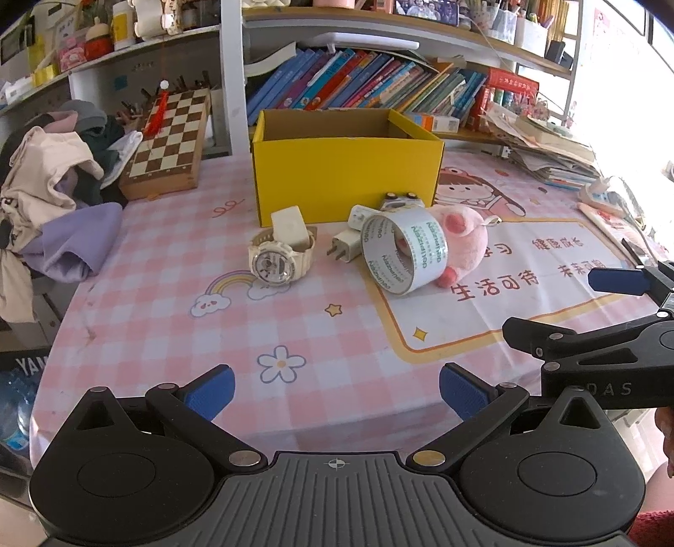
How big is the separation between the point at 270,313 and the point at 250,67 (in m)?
0.557

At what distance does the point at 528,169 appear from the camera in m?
0.660

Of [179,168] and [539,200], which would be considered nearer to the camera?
[179,168]

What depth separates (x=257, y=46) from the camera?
0.662 m

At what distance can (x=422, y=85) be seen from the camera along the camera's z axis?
0.659 m

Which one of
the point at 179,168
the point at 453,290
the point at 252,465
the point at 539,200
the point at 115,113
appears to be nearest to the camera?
the point at 252,465

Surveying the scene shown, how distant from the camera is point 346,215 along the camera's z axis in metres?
0.410

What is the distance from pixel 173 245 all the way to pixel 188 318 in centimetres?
14.2

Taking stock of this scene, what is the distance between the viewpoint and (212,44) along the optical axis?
2.071 ft

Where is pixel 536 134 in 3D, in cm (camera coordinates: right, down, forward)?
(47.6, -37.6, 57.6)

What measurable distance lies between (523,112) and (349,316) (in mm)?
870

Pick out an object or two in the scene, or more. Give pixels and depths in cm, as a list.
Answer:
- white block [290, 227]: 31.1 cm
- open yellow box [346, 177]: 37.1 cm
- white plug [346, 247]: 34.1 cm
- pink plush pig [461, 236]: 29.8 cm
- chessboard box [169, 143]: 47.6 cm
- cream watch [276, 257]: 30.0 cm

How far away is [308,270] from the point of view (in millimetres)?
332

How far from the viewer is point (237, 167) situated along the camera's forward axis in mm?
560

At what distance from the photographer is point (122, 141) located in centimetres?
46.7

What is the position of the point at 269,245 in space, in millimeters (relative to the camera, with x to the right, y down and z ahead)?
(-65, -43, 294)

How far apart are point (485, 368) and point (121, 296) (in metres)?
0.390

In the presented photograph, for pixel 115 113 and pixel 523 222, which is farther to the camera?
pixel 115 113
